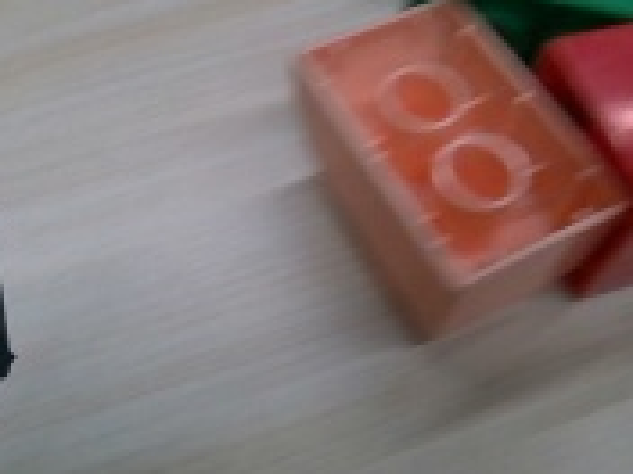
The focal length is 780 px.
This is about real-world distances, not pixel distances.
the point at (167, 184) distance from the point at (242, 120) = 2.0 centimeters
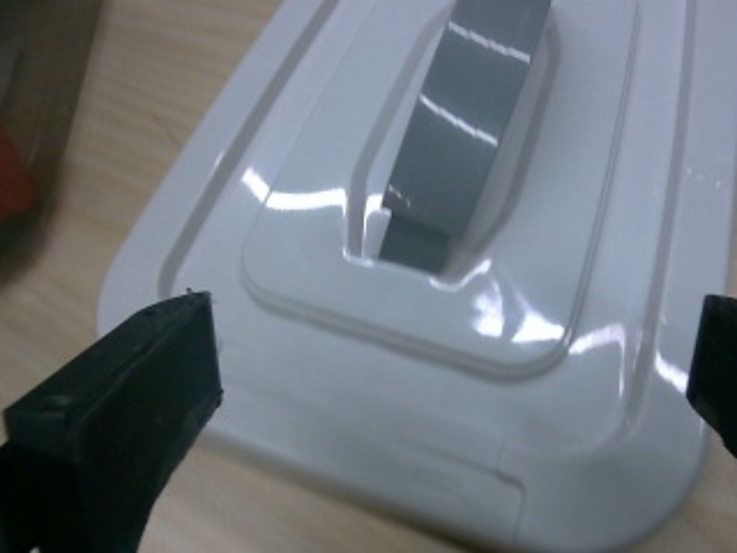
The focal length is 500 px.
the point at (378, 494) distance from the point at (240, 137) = 12.3 centimeters
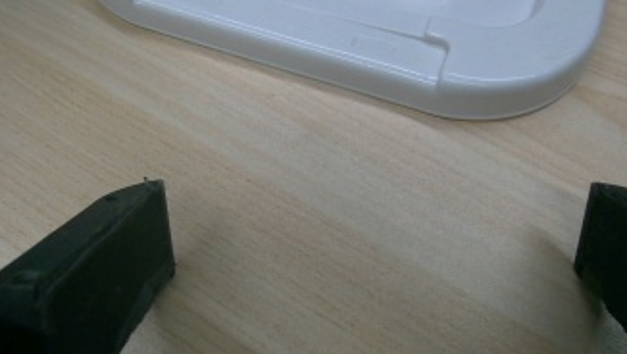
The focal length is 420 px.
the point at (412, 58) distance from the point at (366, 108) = 1.8 centimeters
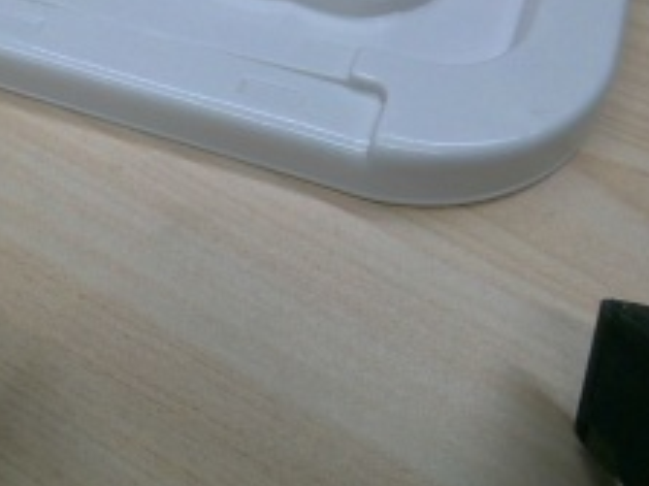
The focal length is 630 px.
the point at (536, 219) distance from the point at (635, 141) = 3.0 centimeters
